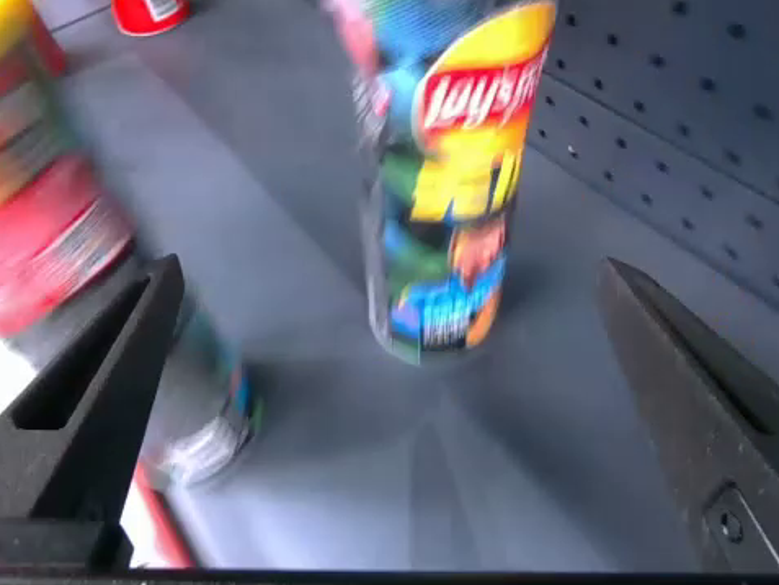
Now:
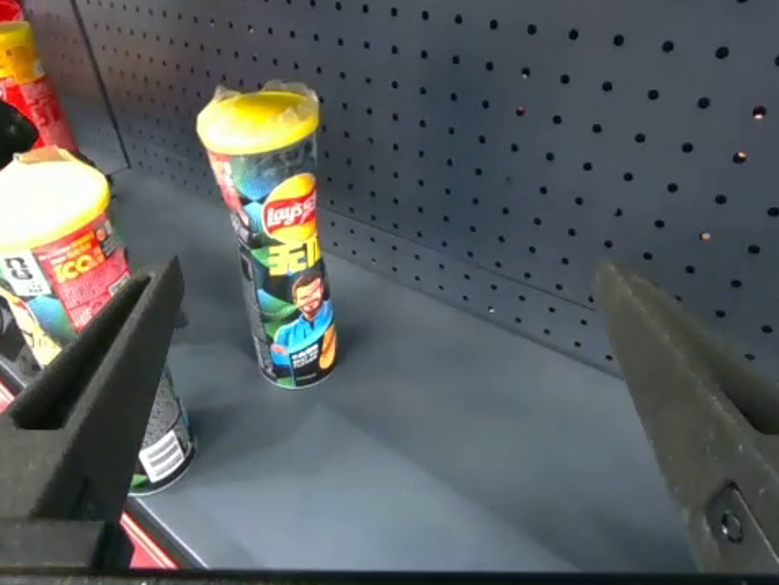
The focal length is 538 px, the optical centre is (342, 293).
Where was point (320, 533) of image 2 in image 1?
out of view
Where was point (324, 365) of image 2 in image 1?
[471, 343]
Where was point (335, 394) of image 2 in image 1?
[475, 381]
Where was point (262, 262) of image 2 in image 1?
[401, 194]
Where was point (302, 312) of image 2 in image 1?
[457, 277]
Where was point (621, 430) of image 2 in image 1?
out of view
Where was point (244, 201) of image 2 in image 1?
[385, 60]
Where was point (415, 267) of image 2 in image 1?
[649, 181]
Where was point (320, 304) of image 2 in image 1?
[491, 265]
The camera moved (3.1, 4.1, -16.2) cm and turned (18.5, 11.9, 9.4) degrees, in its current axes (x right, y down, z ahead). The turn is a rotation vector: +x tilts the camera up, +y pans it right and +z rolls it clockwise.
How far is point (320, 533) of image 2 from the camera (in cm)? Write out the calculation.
In image 1: out of view, so can't triangulate
Estimated depth ~ 31.6 cm
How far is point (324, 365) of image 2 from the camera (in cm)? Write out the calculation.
In image 1: (471, 343)
Lens distortion: small
Corrected for the turn = (471, 343) rotated by (-18.5, -11.9, -9.4) degrees = (384, 511)
Parallax in y = 511 - 365 = 146 px
Pixels from centre = 511 - 293 = 218 px
Depth = (focal length * move down - pixels from centre * move ahead) / parallax = (538 * 4.1 - 218 * (-16.2)) / 146 = (2205.8 - (-3531.6)) / 146 = 5737.4 / 146 = 39.3 cm
